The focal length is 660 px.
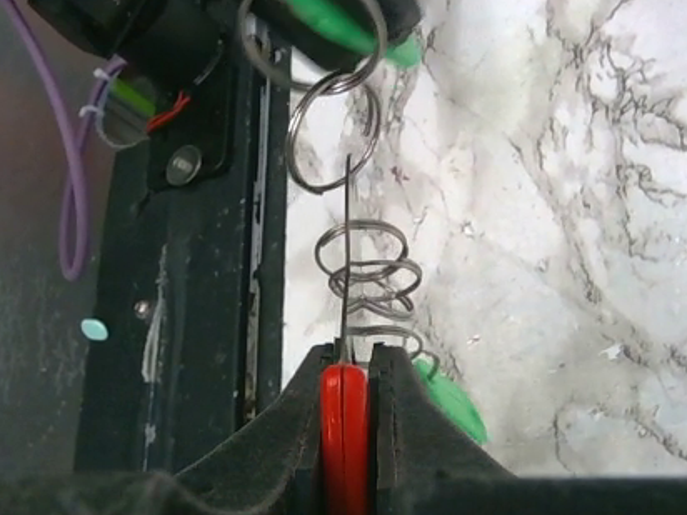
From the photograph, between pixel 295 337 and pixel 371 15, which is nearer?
pixel 371 15

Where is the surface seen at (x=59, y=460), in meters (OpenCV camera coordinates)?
(-0.183, 0.131, 0.429)

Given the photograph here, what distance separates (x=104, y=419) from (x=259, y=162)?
0.19m

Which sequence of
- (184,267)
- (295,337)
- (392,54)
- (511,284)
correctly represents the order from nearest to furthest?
(392,54)
(511,284)
(295,337)
(184,267)

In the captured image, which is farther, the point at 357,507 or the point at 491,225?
the point at 491,225

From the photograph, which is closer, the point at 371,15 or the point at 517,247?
the point at 371,15

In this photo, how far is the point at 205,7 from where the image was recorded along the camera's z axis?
18.80 inches

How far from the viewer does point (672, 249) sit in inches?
10.94

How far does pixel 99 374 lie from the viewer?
17.19 inches

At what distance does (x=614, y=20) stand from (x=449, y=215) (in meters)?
0.13

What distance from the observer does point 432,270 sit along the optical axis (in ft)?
1.11

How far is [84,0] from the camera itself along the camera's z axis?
1.239ft

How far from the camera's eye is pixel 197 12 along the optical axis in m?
0.46

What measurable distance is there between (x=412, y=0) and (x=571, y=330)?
214mm

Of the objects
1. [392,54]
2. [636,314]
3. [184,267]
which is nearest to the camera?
[392,54]

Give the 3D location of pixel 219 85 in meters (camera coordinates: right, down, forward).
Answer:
(-0.085, -0.119, 0.464)

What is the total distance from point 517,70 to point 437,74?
4.9cm

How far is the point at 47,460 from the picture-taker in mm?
435

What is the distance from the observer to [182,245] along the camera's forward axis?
43.9 centimetres

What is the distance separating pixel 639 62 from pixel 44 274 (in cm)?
43.1

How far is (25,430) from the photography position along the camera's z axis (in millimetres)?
455

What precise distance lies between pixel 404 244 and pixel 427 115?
0.08 metres

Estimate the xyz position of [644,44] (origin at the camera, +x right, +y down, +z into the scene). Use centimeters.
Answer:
(15.1, -10.7, 31.8)
